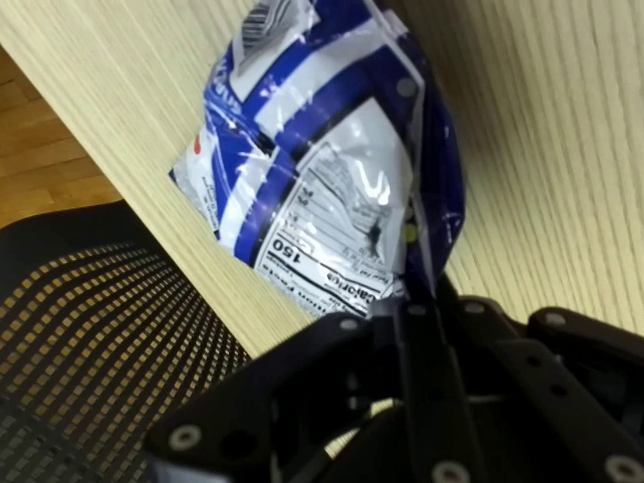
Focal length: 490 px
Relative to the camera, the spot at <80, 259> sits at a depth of 528 mm.
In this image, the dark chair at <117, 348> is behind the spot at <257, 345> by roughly 231 mm.
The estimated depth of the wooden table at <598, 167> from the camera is 173 mm.
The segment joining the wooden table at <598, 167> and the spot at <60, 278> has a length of 497 mm.
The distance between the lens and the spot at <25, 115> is 1299 mm.
